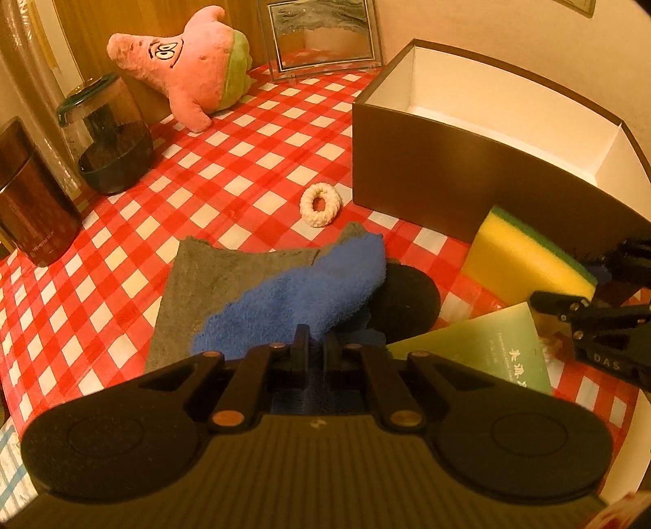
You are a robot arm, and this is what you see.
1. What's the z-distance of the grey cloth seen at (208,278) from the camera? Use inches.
9.4 in
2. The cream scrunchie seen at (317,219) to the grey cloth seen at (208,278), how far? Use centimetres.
11.7 cm
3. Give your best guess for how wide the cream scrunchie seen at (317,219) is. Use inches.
1.6 in
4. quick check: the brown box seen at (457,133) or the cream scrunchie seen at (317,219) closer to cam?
the brown box
